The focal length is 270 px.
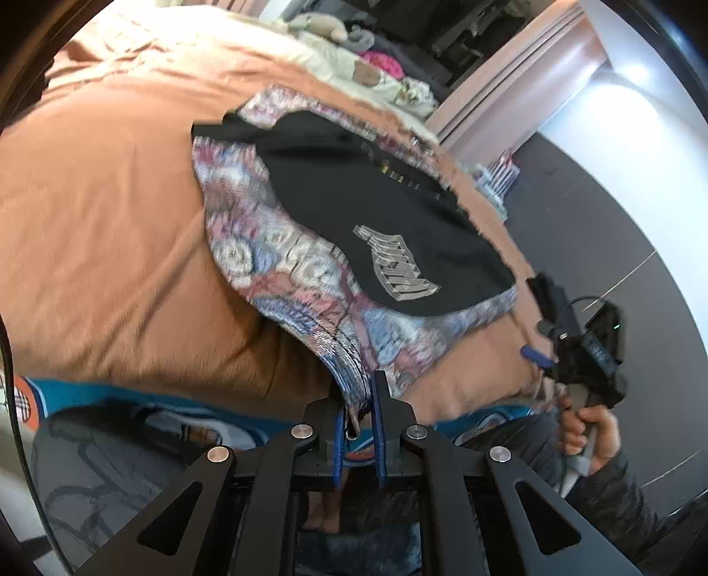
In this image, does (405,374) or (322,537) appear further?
(322,537)

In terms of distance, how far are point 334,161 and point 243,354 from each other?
0.833 feet

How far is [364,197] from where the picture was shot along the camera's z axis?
28.1 cm

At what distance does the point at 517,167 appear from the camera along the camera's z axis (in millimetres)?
1551

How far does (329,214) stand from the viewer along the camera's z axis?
227 millimetres

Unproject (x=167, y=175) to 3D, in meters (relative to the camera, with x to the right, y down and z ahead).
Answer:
(-0.144, -0.101, 0.154)

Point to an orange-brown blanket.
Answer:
(111,212)

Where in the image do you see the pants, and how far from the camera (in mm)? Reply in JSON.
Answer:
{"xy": [376, 221], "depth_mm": 269}

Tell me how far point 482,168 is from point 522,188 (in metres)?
0.380

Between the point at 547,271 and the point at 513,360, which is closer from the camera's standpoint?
the point at 513,360

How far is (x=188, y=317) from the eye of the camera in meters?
0.116

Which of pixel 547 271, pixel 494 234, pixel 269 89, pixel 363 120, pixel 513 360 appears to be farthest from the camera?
pixel 547 271

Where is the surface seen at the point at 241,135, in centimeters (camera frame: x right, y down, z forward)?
(-11.6, -17.4, 21.9)

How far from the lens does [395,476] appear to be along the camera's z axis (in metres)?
0.064

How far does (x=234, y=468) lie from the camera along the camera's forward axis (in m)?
0.061

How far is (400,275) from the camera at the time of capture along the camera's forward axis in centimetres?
23.5

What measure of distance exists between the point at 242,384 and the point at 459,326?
0.179 m

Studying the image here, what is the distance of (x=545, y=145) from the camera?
1369 millimetres

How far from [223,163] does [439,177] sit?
1.614 ft
